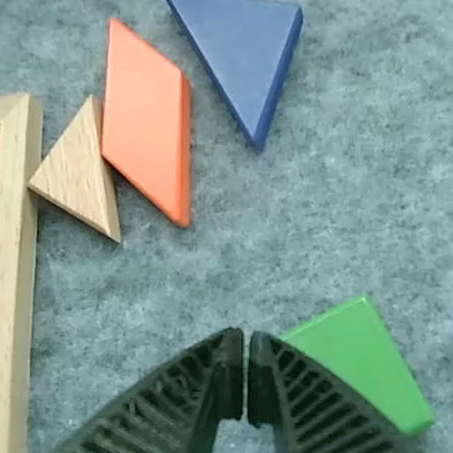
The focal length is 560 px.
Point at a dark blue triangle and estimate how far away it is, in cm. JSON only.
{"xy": [244, 38], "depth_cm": 17.0}
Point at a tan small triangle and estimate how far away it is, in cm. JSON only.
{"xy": [71, 178], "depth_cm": 16.6}
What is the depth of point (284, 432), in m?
0.095
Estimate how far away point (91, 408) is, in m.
0.153
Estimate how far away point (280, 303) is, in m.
0.154
